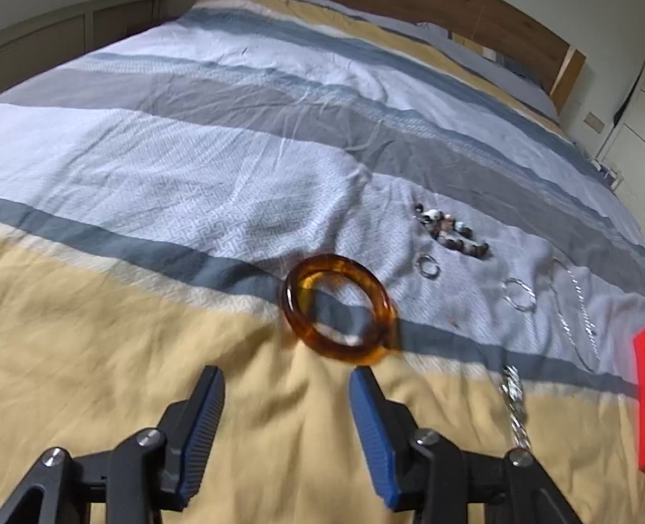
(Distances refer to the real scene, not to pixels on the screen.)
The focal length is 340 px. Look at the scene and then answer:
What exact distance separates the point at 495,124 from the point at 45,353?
3.070ft

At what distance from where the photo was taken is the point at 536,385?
8.79 inches

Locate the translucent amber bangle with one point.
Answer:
(339, 307)

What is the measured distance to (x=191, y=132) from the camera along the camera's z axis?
30.8 cm

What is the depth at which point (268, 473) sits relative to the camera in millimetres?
137

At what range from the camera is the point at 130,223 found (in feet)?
0.689

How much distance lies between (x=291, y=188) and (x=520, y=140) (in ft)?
2.410

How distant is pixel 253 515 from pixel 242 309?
0.117 m

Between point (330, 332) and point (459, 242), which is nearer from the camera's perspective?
point (330, 332)

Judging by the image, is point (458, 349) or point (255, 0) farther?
point (255, 0)

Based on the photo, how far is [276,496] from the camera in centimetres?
13.1

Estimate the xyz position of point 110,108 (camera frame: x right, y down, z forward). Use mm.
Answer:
(-248, -192, 312)

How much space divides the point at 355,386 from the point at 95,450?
0.430ft

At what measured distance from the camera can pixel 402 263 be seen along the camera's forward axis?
0.861 feet

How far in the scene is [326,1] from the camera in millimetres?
1112

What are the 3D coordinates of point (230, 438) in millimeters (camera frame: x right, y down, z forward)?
(-45, 89, 146)

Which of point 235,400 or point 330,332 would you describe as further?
point 330,332

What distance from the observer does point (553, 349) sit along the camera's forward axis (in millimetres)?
252

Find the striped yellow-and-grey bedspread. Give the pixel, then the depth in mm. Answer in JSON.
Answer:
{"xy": [74, 312], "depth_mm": 158}
